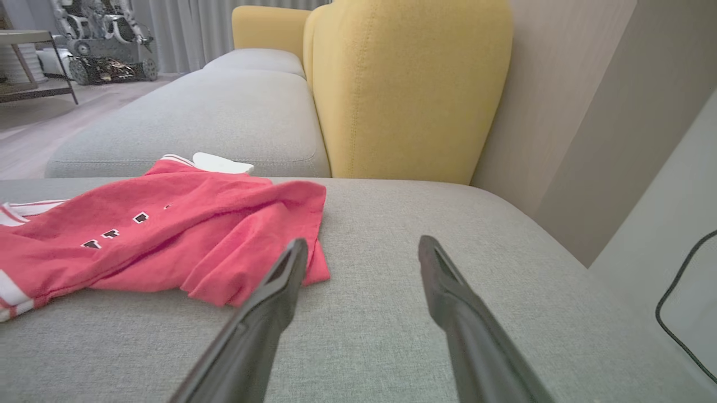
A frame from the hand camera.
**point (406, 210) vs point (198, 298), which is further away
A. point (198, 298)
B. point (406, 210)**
B

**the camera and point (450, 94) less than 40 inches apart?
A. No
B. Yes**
B

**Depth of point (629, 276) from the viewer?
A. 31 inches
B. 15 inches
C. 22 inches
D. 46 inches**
C

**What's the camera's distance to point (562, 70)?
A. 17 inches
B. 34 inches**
A

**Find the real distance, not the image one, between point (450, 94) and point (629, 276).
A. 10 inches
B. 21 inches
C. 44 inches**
B

